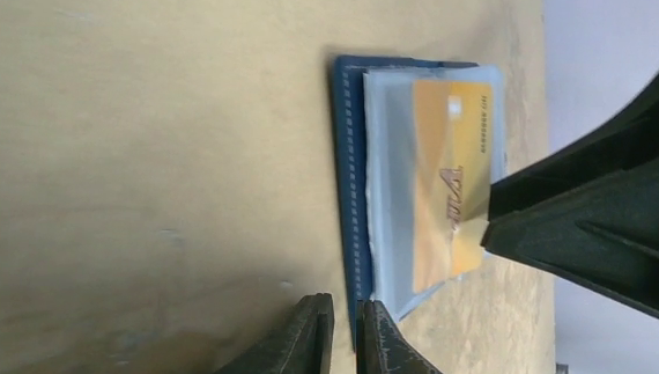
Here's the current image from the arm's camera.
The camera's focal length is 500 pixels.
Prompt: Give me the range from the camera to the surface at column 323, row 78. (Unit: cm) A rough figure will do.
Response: Seen from the camera, the surface at column 323, row 78 lies at a depth of 16 centimetres.

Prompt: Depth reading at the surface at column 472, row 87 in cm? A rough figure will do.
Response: The scene depth at the surface at column 472, row 87 is 22 centimetres.

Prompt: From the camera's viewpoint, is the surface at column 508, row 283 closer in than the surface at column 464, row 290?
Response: No.

